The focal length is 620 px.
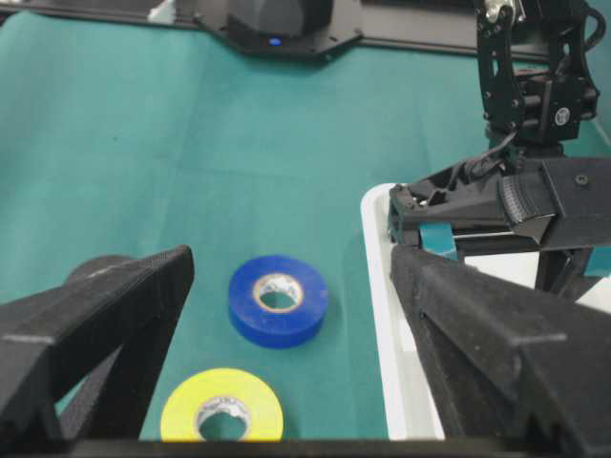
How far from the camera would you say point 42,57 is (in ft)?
2.116

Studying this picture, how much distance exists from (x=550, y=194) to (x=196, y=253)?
0.272m

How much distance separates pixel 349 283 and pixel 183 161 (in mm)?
194

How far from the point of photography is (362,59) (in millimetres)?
716

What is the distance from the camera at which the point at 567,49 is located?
1.143ft

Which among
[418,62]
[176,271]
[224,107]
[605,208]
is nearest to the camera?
[176,271]

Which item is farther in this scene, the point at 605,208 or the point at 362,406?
the point at 362,406

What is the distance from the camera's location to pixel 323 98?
25.64 inches

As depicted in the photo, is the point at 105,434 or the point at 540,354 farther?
the point at 105,434

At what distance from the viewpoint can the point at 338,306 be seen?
0.462m

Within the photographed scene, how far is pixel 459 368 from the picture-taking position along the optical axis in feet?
0.407

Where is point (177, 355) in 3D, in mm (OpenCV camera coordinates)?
(-84, 79, 418)

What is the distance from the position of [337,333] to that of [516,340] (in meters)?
0.362

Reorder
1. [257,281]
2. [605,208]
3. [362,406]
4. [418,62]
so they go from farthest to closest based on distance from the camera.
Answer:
[418,62], [257,281], [362,406], [605,208]

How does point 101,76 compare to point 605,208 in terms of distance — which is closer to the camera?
point 605,208

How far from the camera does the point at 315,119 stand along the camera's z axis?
62.4 cm

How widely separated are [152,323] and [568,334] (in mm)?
81

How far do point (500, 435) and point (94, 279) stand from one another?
81mm

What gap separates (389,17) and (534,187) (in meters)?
0.531

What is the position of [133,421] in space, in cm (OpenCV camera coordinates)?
(-3.2, 3.5, 11.8)

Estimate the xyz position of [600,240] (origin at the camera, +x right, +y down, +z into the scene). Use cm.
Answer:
(15.0, 0.1, 30.9)

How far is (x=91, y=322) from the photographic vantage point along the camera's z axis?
0.321 feet

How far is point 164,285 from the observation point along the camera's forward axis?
0.131 m
